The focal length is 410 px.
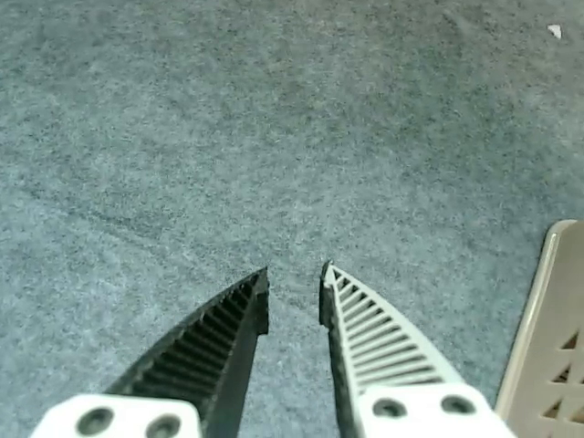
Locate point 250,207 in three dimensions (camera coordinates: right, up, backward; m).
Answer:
(-0.022, 0.006, -0.219)

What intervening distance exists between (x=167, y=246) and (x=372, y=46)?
18.0 centimetres

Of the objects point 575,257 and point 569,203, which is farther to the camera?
point 569,203

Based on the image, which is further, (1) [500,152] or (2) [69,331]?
(1) [500,152]

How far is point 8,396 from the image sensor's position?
0.579 ft

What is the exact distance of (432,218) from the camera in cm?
23.2

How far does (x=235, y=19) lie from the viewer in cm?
25.8

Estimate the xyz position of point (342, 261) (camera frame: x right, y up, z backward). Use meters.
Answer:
(0.027, -0.022, -0.216)

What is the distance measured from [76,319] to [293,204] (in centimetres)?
11.8

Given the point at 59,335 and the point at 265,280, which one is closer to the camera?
the point at 265,280

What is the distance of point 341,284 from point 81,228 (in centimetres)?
14.5

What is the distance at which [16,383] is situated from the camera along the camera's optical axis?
178mm

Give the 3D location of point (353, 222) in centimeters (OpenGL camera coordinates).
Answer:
(3.4, -0.2, -22.4)

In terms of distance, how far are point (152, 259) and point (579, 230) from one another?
0.22 metres

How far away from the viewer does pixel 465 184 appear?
242 millimetres

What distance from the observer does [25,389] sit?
178 mm

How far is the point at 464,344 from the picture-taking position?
211 millimetres

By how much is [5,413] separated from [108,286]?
0.216ft

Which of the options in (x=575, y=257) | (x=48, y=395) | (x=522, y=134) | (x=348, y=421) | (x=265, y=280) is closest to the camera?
(x=348, y=421)

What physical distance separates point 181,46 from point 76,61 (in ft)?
0.19

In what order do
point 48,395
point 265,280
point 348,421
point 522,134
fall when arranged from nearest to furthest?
1. point 348,421
2. point 265,280
3. point 48,395
4. point 522,134

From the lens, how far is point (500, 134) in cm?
25.7

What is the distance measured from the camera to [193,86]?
239mm
